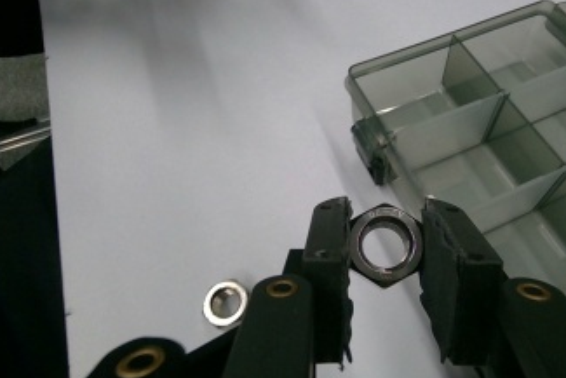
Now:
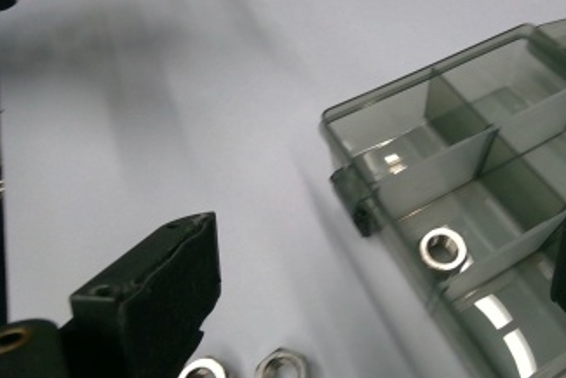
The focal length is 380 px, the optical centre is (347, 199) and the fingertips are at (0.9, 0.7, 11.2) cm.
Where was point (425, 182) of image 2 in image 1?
[438, 138]
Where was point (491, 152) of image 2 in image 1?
[501, 116]
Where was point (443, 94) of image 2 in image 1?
[461, 62]
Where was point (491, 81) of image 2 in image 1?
[508, 54]
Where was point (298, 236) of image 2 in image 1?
[317, 183]
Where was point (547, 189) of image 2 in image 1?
[548, 148]
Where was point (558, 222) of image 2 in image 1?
[554, 178]
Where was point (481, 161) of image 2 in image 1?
[490, 124]
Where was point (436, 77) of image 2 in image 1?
[456, 44]
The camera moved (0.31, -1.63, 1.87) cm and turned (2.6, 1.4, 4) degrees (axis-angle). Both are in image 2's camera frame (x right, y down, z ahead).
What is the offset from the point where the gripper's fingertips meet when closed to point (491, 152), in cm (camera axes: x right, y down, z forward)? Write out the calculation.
Same point in image 1: (501, 116)
Lens distortion: small
Corrected for the turn = (501, 116) rotated by (-2.6, -1.4, -4) degrees = (483, 125)
Disparity in y = 125 - 152 = -27 px
Pixels from centre = 125 - 199 = -74 px
Depth = (focal length * move down - pixels from centre * move ahead) / disparity = (380 * (-1.63) - (-74) * 1.87) / (-27) = (-619.4 - (-138.38)) / (-27) = -481.02 / (-27) = 17.8 cm
Right of the camera = (x - centre x) * depth / focal length = (491 - 347) * 17.8 / 380 = 6.7 cm
Down from the camera = (y - centre y) * depth / focal length = (152 - 199) * 17.8 / 380 = -2.2 cm
Offset = (right, down, depth) - fingertips = (6.7, -2.2, 17.8) - (0.9, 0.7, 11.2) = (5.8, -2.9, 6.6) cm
Between the fingers? no
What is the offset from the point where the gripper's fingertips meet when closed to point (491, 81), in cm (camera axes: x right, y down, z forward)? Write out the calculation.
Same point in image 1: (508, 54)
Lens distortion: small
Corrected for the turn = (508, 54) rotated by (-2.6, -1.4, -4) degrees = (485, 64)
Disparity in y = 64 - 81 = -17 px
Pixels from centre = 64 - 199 = -135 px
Depth = (focal length * move down - pixels from centre * move ahead) / disparity = (380 * (-1.63) - (-135) * 1.87) / (-17) = (-619.4 - (-252.45)) / (-17) = -366.95 / (-17) = 21.6 cm
Right of the camera = (x - centre x) * depth / focal length = (491 - 347) * 21.6 / 380 = 8.2 cm
Down from the camera = (y - centre y) * depth / focal length = (81 - 199) * 21.6 / 380 = -6.7 cm
Offset = (right, down, depth) - fingertips = (8.2, -6.7, 21.6) - (0.9, 0.7, 11.2) = (7.3, -7.4, 10.4) cm
Between the fingers? no
